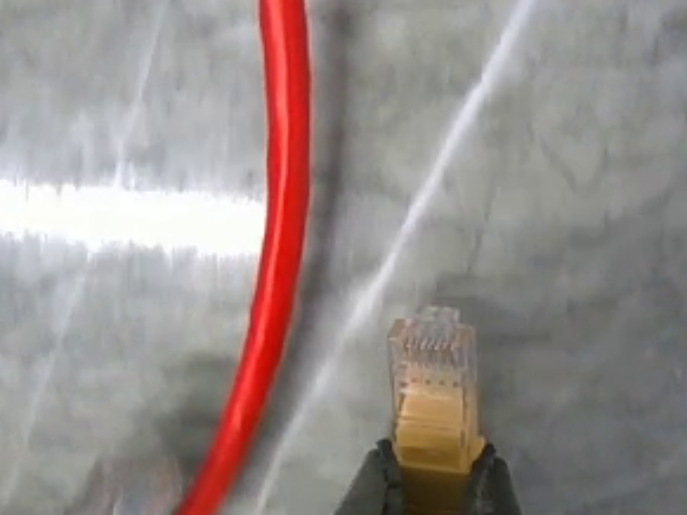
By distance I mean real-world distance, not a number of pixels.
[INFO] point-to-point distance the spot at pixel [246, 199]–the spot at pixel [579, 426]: 6 cm
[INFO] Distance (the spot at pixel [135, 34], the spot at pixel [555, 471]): 9 cm
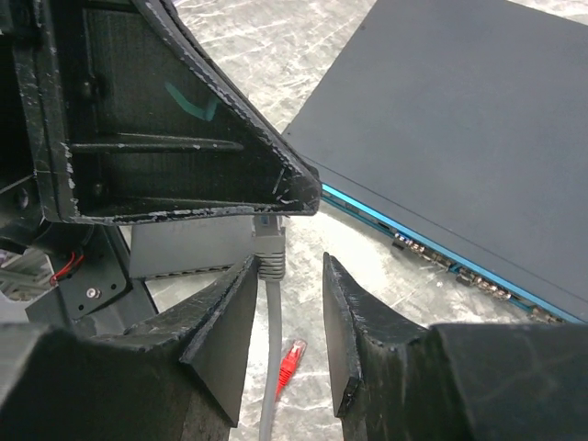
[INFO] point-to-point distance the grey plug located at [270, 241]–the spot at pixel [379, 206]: 21 cm
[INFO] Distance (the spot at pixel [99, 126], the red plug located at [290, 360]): 28 cm
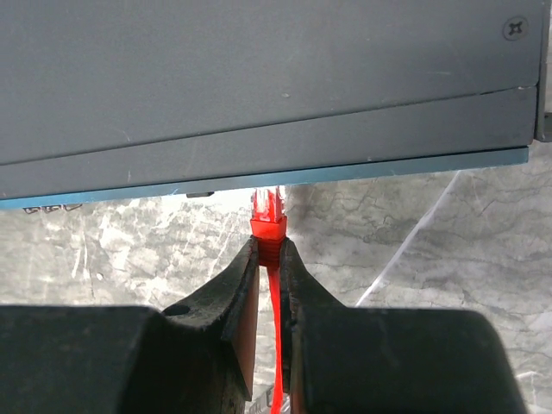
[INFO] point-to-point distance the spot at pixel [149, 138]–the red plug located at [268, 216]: 5 cm
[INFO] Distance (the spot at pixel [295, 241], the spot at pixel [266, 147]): 7 cm
